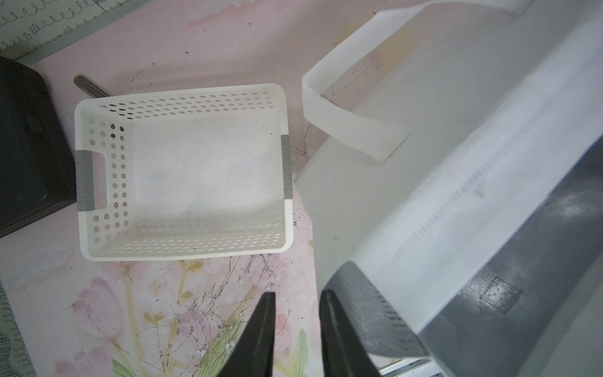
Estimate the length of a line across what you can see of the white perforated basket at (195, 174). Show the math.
Actual size ≈ 29.6 cm
Edge pixels: (77, 181), (290, 167)
Size in the image = √((290 − 77)² + (181 − 167)²) = 213 px
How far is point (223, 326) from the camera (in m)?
0.366
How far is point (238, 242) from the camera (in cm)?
32.6
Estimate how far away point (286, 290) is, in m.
0.361
